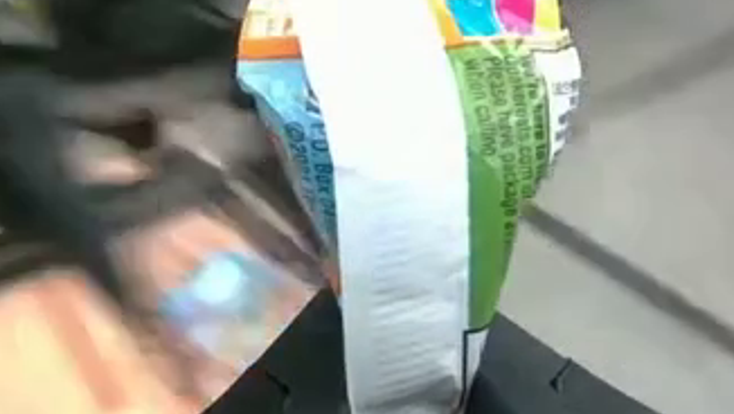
<question>From where this photo was taken, how far away is the green-and-orange bar at pixel (406, 120)?</question>
<answer>Around 7.3 centimetres</answer>
<question>From where this photo was taken, how far away is the spot at (613, 201)?</question>
<answer>Around 220.2 centimetres</answer>
<question>From where this photo was taken, how far away is the spot at (296, 331)?</question>
<answer>Around 8.3 centimetres</answer>
<question>From where this photo was taken, how far away is the spot at (347, 97)?</question>
<answer>Around 7.3 centimetres</answer>
<question>From where this photo was taken, how far away is the spot at (449, 347)?</question>
<answer>Around 7.8 centimetres</answer>
<question>From where this photo was taken, how far away is the spot at (359, 7)?</question>
<answer>Around 7.6 centimetres</answer>
<question>I'd like the distance from the camera to the spot at (383, 133).</question>
<answer>Around 7.3 centimetres</answer>
<question>Please tell me the depth of the spot at (383, 28) as seen from the camera.</question>
<answer>Around 7.5 centimetres</answer>
